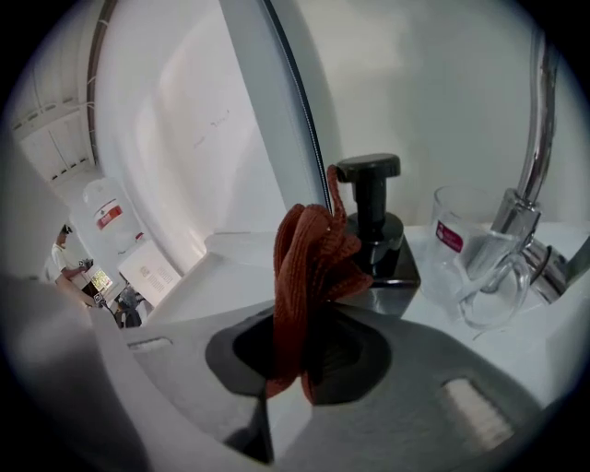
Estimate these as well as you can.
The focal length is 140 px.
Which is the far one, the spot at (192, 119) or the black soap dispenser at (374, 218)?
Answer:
spot at (192, 119)
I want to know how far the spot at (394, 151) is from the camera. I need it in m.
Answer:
0.223
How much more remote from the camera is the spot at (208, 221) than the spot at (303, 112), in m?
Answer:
0.079
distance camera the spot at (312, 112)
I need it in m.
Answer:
0.233
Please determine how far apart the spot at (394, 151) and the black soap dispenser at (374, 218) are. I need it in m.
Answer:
0.240
